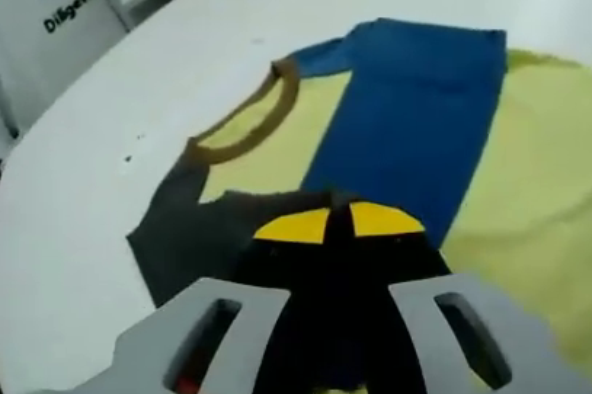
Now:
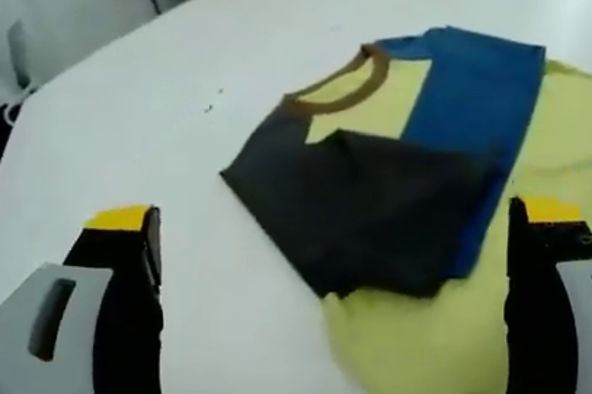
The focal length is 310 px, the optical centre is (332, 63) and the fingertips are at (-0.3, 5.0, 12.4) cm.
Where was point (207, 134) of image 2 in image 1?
[124, 190]
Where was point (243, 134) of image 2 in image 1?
[152, 189]
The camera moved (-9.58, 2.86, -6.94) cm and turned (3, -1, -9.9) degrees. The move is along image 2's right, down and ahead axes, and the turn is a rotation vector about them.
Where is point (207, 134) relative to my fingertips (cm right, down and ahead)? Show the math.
Same point in image 1: (124, 190)
Lens distortion: too large to triangulate
Depth ≈ 32.1 cm
Right of the camera ≈ -14.0 cm
Down from the camera ≈ 8.0 cm
From the fingertips = (right, down, depth) - fingertips = (-14.0, 8.0, 32.1) - (-0.3, 5.0, 12.4) = (-13.7, 3.0, 19.7) cm
Between the fingers? no
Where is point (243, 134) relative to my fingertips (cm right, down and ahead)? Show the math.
Same point in image 1: (152, 189)
Lens distortion: too large to triangulate
Depth ≈ 31.1 cm
Right of the camera ≈ -9.3 cm
Down from the camera ≈ 7.5 cm
From the fingertips = (right, down, depth) - fingertips = (-9.3, 7.5, 31.1) - (-0.3, 5.0, 12.4) = (-9.0, 2.5, 18.7) cm
Between the fingers? no
